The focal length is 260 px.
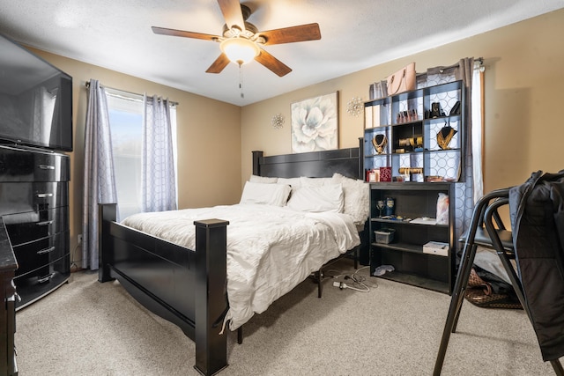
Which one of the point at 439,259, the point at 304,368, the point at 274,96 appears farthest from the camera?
the point at 274,96

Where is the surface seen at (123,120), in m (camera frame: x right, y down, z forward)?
(-2.10, -0.90, 3.46)

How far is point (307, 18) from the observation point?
2332 mm

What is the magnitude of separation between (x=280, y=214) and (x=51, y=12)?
2.68 meters

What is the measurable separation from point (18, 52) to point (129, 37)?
889 millimetres

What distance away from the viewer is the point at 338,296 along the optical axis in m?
2.34

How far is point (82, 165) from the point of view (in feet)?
10.1

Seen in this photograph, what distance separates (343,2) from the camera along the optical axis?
213 centimetres

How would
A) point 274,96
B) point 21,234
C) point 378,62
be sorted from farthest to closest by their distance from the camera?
point 274,96 > point 378,62 > point 21,234

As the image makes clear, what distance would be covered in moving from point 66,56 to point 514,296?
16.4 feet

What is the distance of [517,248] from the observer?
91 centimetres

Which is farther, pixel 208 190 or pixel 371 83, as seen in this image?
pixel 208 190

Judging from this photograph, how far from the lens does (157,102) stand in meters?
3.63

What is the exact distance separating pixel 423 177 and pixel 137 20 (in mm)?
3141

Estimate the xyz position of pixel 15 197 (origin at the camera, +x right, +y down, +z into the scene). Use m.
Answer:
(-2.14, 0.08, 2.09)

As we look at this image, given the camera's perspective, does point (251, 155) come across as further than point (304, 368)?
Yes

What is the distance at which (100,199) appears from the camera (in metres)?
3.10

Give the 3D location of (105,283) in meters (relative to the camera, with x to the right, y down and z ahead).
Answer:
(-1.82, 0.98, 2.68)

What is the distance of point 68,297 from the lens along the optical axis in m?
2.36

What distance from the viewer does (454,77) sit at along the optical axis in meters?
2.61

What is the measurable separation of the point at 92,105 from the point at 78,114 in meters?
0.20

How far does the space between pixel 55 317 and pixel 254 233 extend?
1725 millimetres

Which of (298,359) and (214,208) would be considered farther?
(214,208)
